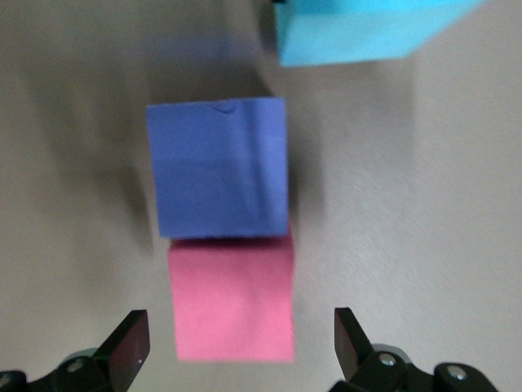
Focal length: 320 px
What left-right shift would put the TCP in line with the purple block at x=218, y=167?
left 8 mm
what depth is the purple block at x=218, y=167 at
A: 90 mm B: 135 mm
B
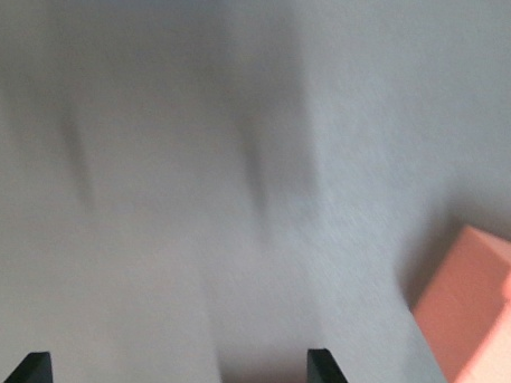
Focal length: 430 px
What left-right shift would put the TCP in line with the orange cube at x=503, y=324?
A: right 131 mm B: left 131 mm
A
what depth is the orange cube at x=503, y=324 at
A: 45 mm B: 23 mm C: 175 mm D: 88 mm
C
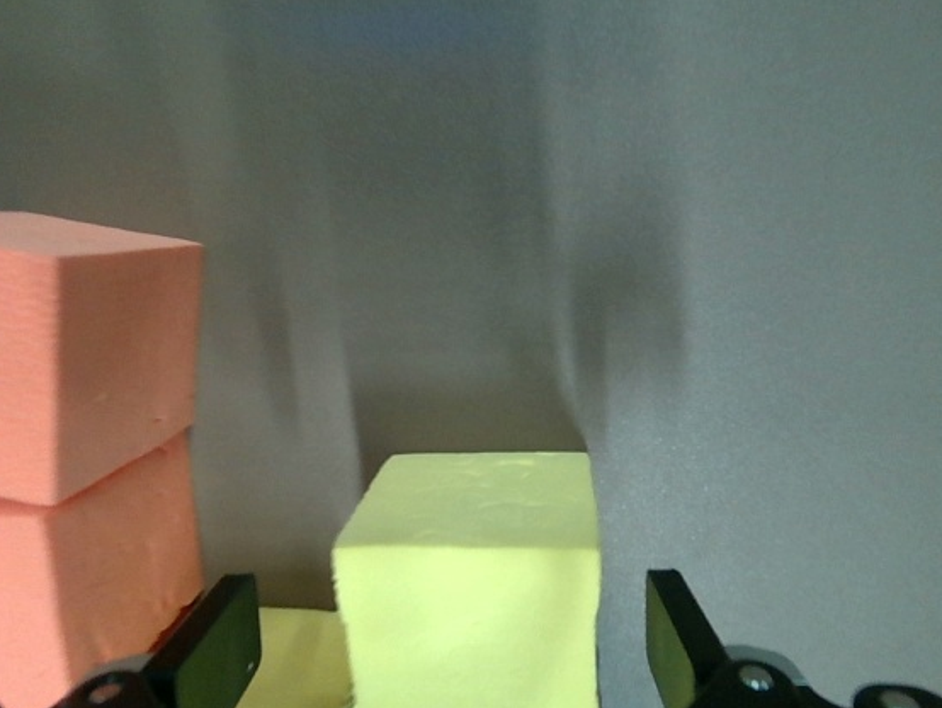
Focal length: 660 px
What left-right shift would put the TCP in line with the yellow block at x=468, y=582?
right 4 mm
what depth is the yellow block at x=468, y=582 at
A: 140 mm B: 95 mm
A
